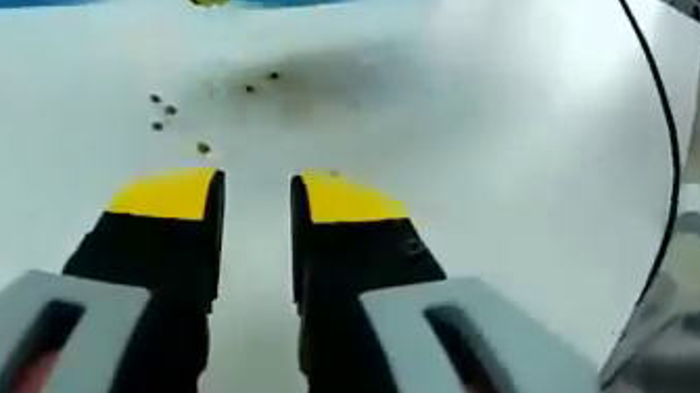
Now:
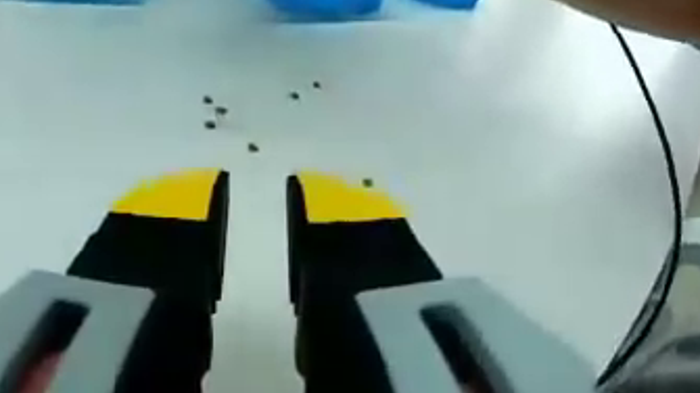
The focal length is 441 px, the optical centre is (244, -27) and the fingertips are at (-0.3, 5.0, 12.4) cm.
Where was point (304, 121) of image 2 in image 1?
[261, 115]
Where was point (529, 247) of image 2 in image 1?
[518, 235]
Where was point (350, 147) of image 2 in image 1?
[311, 139]
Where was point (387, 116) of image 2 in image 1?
[353, 102]
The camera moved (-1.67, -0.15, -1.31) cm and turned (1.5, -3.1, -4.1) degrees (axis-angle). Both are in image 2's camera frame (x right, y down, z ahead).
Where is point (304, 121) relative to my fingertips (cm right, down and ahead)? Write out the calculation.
Match in image 1: (261, 115)
Lens distortion: too large to triangulate
Depth ~ 22.2 cm
Right of the camera ~ 3.2 cm
Down from the camera ~ 7.8 cm
From the fingertips = (right, down, depth) - fingertips = (3.2, 7.8, 22.2) - (-0.3, 5.0, 12.4) = (3.5, 2.8, 9.8) cm
Is that point where the fingertips would close? no
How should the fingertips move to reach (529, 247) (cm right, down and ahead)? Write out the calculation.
Match in image 1: (518, 235)
Lens distortion: too large to triangulate
Depth ~ 14.4 cm
Right of the camera ~ 13.3 cm
Down from the camera ~ 12.8 cm
From the fingertips = (right, down, depth) - fingertips = (13.3, 12.8, 14.4) - (-0.3, 5.0, 12.4) = (13.6, 7.8, 2.0) cm
Is that point where the fingertips would close? no
